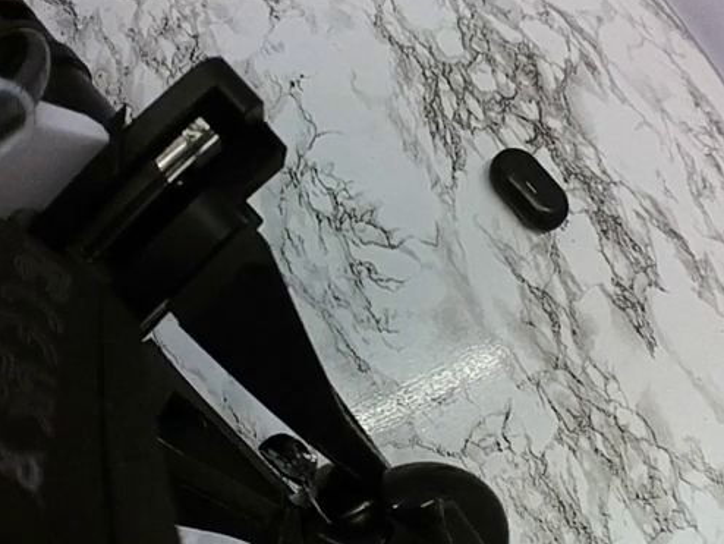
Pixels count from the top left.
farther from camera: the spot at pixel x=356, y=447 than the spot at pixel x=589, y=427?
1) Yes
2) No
2)
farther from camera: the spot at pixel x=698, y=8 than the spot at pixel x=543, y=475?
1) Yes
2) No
1)
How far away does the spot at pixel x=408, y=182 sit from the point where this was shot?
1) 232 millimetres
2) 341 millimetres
2)
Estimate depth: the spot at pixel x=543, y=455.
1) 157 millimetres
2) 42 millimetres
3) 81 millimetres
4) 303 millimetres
4)
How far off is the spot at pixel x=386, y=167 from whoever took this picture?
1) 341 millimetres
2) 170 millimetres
1)
